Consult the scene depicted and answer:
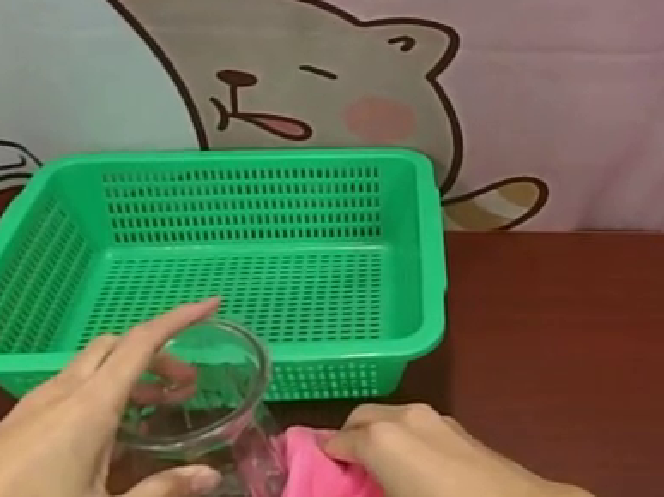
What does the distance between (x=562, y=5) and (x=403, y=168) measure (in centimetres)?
22.0

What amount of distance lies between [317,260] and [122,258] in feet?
0.597

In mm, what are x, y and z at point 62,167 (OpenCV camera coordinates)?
(-234, -82, 756)

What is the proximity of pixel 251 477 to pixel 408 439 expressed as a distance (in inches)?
3.69

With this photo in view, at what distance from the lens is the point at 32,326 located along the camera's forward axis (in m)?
0.698

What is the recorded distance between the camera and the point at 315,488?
513 mm

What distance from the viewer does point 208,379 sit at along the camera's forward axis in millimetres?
520

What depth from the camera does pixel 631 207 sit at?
30.12 inches

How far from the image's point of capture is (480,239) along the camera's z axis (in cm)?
80.2

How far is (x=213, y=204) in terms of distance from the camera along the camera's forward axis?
30.62 inches

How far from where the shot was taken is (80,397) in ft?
1.384

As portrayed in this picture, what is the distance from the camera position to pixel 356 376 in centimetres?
58.6

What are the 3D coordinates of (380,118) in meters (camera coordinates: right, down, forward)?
(0.044, -0.130, 0.725)

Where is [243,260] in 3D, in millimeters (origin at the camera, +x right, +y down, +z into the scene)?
(-80, 11, 785)

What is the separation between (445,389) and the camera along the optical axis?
2.129 feet
